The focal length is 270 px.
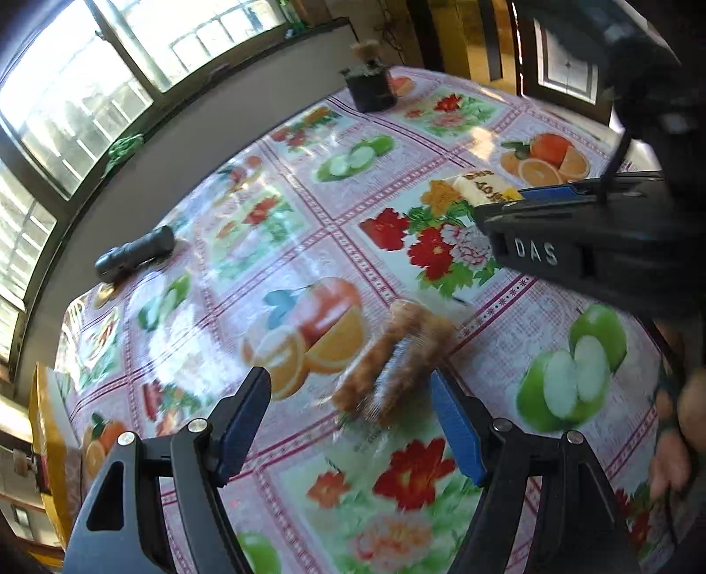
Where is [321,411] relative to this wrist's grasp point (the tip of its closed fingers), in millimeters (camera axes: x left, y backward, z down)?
(16, -9, 27)

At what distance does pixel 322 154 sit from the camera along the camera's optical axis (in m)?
0.26

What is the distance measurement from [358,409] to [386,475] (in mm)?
38

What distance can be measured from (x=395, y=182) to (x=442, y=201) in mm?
45

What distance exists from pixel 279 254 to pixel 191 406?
138mm

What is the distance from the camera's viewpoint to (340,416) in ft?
0.44

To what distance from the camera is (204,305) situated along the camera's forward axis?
211 mm

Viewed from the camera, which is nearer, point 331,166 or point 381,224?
point 381,224

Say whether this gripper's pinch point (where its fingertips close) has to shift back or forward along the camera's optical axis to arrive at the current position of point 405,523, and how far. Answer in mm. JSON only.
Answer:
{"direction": "back", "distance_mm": 32}

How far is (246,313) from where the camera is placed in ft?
0.62

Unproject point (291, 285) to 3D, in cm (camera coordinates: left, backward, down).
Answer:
(4.1, -18.7, -0.9)

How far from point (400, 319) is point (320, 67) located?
1.10m

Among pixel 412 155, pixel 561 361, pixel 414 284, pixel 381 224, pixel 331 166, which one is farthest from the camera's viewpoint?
pixel 331 166

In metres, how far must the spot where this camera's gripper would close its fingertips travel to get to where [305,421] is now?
0.04

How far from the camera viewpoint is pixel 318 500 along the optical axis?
0.12 m

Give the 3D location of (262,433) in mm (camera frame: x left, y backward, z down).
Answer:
(53, -143, 81)

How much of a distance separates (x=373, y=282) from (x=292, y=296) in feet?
0.18

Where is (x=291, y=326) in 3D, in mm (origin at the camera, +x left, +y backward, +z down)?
(38, -171, 18)

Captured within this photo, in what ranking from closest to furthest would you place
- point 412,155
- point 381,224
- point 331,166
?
1. point 381,224
2. point 412,155
3. point 331,166

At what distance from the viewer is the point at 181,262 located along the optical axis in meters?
0.26

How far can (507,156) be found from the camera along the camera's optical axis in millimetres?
179

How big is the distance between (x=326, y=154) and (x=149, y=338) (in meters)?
0.26

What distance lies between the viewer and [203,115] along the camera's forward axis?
678 mm

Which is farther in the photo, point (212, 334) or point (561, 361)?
point (212, 334)

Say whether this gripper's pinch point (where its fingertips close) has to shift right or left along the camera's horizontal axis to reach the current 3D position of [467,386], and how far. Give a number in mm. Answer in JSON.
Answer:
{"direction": "right", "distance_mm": 58}

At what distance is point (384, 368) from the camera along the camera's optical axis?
0.419 ft
